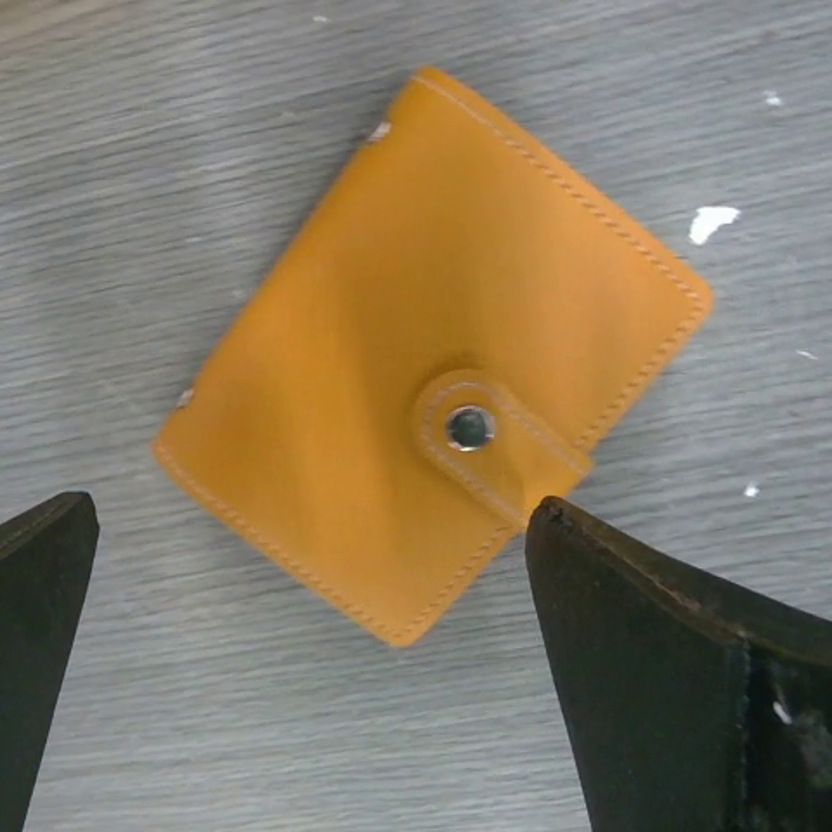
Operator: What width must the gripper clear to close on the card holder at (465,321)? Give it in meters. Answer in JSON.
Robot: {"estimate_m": 0.105}
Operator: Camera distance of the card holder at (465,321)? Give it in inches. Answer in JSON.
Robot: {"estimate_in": 6.1}
